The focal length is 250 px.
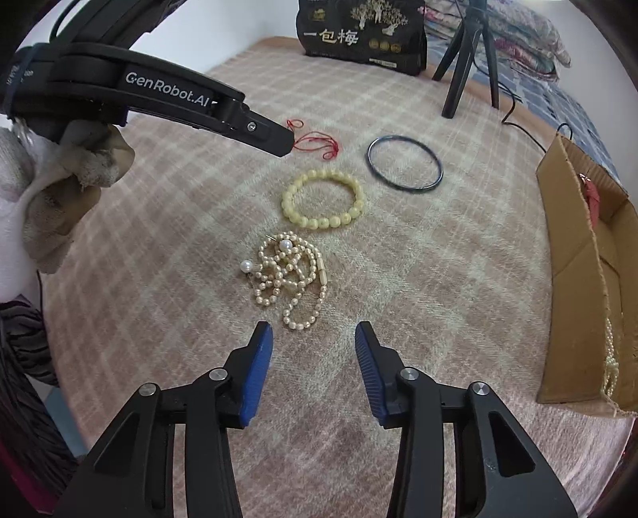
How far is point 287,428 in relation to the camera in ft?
0.376

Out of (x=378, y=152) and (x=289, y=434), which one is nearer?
(x=289, y=434)

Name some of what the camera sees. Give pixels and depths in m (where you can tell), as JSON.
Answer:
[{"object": "pearl necklace", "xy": [290, 274]}, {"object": "box", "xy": [586, 279]}, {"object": "loose tangle mid-blanket", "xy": [419, 279], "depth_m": 0.145}]

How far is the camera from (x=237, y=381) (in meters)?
0.074

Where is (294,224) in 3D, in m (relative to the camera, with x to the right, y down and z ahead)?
(-0.014, -0.028, 0.172)

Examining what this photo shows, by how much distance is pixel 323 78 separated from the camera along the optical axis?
0.282 meters

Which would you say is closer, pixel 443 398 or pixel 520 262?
pixel 443 398

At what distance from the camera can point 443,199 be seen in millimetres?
171

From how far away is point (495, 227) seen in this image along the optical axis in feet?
0.509

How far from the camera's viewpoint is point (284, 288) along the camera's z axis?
0.152 metres

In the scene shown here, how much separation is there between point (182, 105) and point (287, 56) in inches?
17.85

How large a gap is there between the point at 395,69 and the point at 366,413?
1.471ft

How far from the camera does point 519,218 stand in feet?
0.512

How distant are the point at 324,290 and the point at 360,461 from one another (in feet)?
0.346

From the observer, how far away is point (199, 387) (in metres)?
0.068

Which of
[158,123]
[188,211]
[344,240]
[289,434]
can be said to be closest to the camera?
[289,434]

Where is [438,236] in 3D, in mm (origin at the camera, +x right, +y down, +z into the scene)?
(88, -20, 157)

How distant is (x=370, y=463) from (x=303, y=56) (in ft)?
1.862
